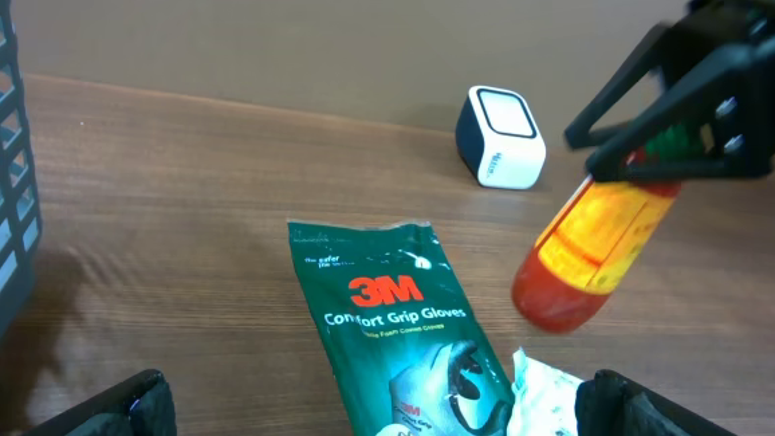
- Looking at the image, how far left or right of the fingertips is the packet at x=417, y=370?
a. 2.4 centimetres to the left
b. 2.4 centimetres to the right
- b
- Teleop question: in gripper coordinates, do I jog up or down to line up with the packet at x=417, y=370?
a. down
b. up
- a
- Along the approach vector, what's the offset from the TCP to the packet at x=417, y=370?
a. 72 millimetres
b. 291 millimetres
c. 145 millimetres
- c
